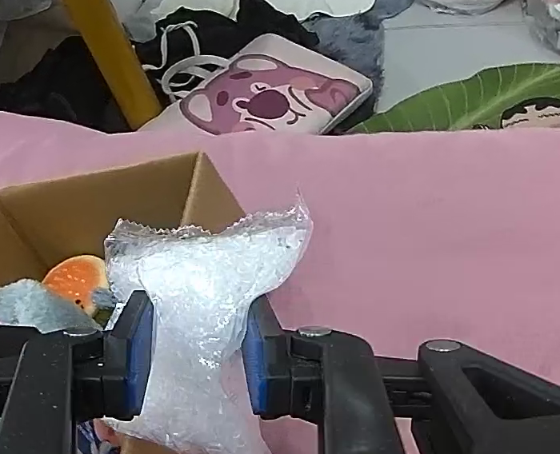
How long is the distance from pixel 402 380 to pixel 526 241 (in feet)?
0.850

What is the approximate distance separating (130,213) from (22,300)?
82 millimetres

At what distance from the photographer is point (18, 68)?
1.393 metres

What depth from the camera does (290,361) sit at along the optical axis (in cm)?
10.1

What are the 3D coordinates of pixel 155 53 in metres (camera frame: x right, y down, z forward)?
(-0.263, -0.371, 1.218)

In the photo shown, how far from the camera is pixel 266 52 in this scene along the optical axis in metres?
1.165

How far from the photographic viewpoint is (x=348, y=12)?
4.477 feet

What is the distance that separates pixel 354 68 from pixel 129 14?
2.719 feet

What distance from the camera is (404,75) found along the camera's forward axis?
3.883 ft

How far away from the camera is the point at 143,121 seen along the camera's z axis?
1123 mm

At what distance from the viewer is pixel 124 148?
18.95 inches

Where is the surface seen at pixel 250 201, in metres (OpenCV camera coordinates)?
(-0.020, -0.018, 0.402)

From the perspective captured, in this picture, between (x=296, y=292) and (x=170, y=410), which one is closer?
(x=170, y=410)

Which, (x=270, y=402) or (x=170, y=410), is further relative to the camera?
(x=170, y=410)

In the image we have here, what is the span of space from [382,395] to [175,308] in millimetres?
68

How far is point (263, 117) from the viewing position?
1043 millimetres

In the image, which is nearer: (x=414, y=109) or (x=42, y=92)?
(x=414, y=109)

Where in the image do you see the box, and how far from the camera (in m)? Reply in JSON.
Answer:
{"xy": [95, 194], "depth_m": 0.334}
